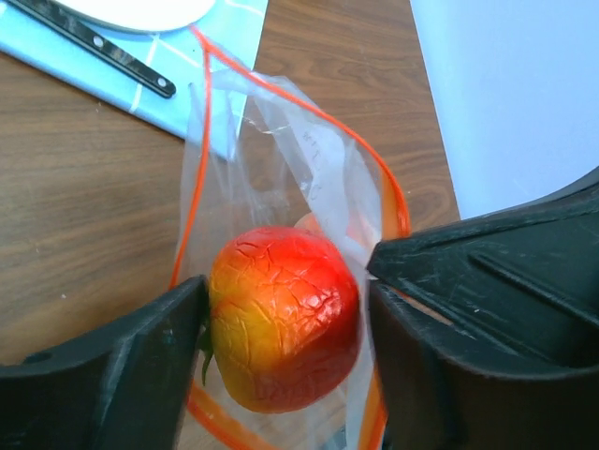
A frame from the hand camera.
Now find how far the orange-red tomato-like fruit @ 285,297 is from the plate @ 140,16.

Looks like 10.2 in.

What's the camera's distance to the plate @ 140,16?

It's about 10.5 in away.

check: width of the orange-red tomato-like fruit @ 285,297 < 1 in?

no

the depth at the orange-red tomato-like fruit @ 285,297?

4.6 in, roughly.

